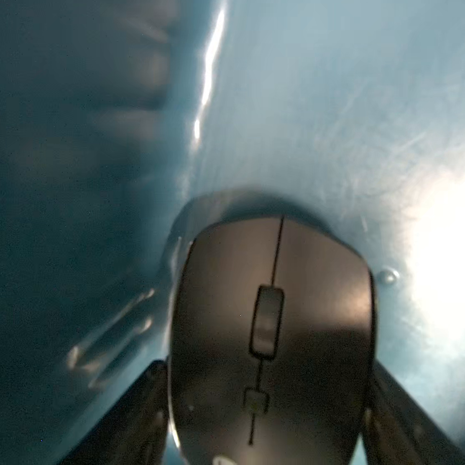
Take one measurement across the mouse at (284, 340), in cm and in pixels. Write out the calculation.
True span ≈ 5.8 cm
Opposite edges: (169, 340), (374, 340)
Span in the image = 374 - 169 = 205 px
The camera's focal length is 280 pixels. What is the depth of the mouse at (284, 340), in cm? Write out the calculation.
Depth = focal length * true span / span in the image = 280 * 5.8 / 205 = 7.9 cm
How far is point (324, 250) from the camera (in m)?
0.076
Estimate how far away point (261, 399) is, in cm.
7.8
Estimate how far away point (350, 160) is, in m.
0.075
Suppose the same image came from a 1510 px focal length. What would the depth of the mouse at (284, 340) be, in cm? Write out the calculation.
Depth = focal length * true span / span in the image = 1510 * 5.8 / 205 = 42.7 cm
